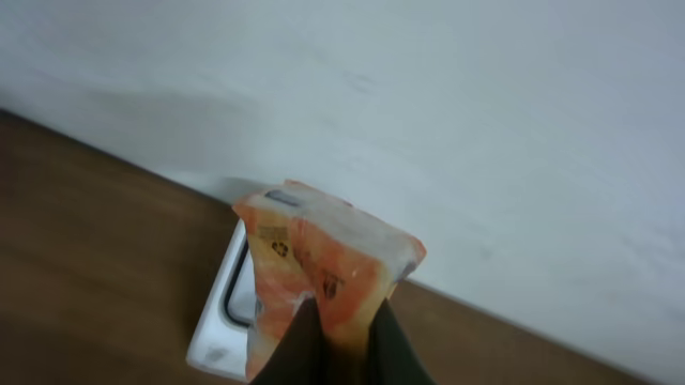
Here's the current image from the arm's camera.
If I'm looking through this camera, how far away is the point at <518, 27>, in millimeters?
165 mm.
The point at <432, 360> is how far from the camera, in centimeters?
34.9 cm.
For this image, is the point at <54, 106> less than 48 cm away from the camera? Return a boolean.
True
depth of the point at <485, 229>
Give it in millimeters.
290 mm.
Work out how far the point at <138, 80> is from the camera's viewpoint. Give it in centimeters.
25.3 cm.
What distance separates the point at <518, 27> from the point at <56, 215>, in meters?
0.362 m.
